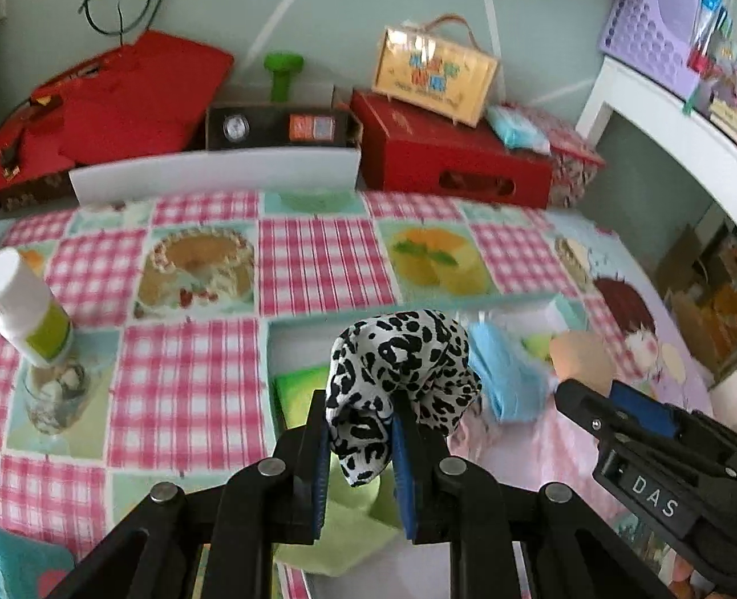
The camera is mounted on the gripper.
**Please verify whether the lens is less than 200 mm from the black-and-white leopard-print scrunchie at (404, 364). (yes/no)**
yes

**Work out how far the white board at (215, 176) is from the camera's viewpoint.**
approx. 387 mm

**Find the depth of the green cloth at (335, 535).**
approx. 147 mm

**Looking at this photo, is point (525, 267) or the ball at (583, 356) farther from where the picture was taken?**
point (525, 267)

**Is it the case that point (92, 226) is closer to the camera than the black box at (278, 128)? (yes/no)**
yes

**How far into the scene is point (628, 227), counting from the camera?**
approx. 1033 mm

